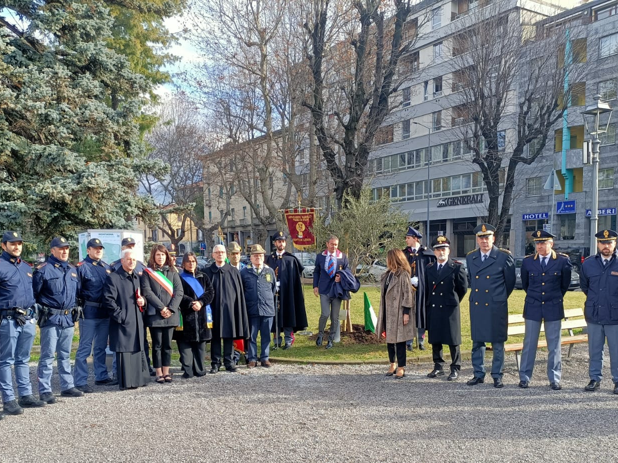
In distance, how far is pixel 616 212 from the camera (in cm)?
3622

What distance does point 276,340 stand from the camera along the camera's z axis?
32.6 feet

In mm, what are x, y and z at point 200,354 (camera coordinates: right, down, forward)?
(-1572, 1787, 8051)

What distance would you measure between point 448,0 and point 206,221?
37.3 metres

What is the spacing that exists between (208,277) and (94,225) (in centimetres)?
545

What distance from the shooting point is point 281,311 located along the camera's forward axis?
9.56 metres

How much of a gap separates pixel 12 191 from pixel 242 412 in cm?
793

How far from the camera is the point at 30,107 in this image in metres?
11.3

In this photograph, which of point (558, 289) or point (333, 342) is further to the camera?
point (333, 342)

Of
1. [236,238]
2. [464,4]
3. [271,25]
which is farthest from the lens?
[236,238]

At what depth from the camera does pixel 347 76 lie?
1774cm

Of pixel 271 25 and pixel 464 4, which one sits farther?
pixel 464 4

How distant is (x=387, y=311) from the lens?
25.6 ft

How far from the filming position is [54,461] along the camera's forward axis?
481 centimetres

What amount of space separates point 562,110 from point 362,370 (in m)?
18.6

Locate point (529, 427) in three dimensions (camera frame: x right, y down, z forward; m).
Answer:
(2.21, 1.96, 5.57)

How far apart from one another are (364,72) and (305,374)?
9.52 metres

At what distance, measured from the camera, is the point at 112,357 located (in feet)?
26.3

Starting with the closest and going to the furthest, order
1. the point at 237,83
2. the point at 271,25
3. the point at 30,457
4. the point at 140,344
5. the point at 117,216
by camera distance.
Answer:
the point at 30,457, the point at 140,344, the point at 117,216, the point at 271,25, the point at 237,83

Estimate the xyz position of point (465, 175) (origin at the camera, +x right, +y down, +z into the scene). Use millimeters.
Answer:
(12631, -4500, 44817)

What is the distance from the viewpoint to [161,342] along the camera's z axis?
765 cm

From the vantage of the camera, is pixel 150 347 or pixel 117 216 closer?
pixel 150 347

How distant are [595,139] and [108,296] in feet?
40.8
